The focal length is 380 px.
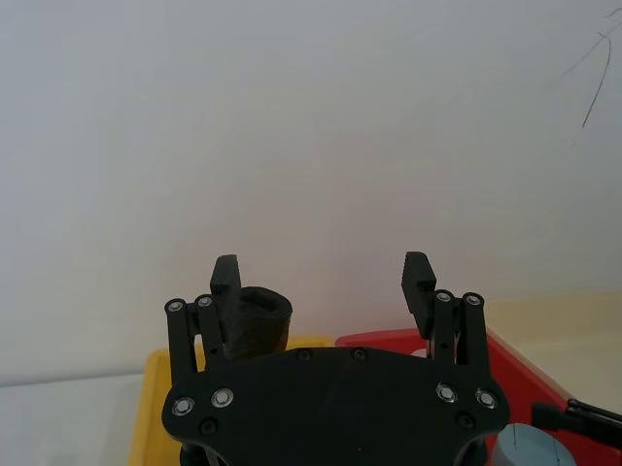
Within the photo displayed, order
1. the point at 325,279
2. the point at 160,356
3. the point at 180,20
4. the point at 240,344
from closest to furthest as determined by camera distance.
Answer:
1. the point at 240,344
2. the point at 180,20
3. the point at 160,356
4. the point at 325,279

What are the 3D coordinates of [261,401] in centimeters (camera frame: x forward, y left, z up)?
(10.1, 1.3, -4.4)

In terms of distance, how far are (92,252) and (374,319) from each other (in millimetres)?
348

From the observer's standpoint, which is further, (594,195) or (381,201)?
(594,195)

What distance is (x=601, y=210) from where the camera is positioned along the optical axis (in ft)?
1.780

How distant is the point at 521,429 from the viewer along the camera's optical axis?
0.303 meters

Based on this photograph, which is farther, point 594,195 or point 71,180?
point 594,195

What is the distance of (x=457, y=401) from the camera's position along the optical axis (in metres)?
0.100

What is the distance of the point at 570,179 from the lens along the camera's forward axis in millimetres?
508

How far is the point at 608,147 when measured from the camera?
1.651 ft

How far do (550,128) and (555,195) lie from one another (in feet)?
0.316

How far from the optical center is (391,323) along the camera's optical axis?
520 mm

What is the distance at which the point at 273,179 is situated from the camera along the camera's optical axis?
40.6 centimetres

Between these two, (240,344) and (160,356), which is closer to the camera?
(240,344)

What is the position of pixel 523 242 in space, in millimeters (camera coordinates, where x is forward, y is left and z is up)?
(533, -299, -11)

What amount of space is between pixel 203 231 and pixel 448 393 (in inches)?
13.92

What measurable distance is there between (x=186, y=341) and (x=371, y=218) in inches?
13.37

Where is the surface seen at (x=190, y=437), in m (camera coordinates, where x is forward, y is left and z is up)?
(0.095, 0.030, -0.051)

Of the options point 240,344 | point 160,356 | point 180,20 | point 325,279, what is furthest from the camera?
point 325,279

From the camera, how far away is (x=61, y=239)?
39.2 cm

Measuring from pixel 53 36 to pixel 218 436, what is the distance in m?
0.375

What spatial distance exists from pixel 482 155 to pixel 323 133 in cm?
20.6

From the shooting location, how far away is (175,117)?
36.6 centimetres
